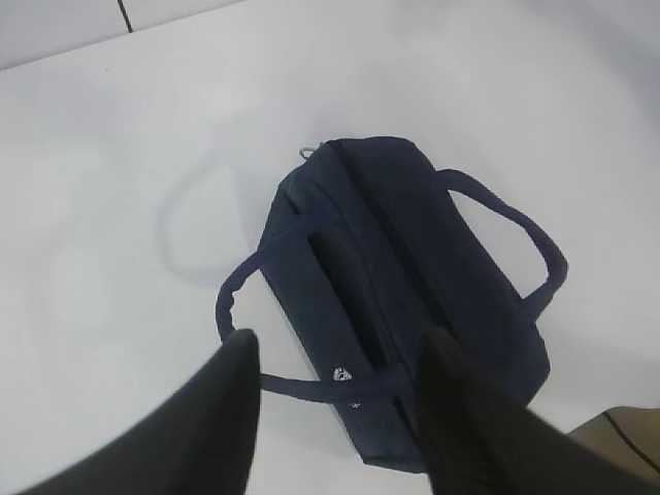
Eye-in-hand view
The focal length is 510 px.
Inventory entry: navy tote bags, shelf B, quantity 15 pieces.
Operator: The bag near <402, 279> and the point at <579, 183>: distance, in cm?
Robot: roughly 31.5 cm
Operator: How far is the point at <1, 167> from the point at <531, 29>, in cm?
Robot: roughly 51.3 cm
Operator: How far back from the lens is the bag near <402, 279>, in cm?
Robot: roughly 27.2 cm
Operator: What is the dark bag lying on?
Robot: The dark bag is lying on a white surface.
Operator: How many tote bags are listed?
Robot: The entry lists 15 pieces.
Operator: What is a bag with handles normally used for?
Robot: It is normally used for carrying things.
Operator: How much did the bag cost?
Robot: I can't tell the bag's price from the photo.
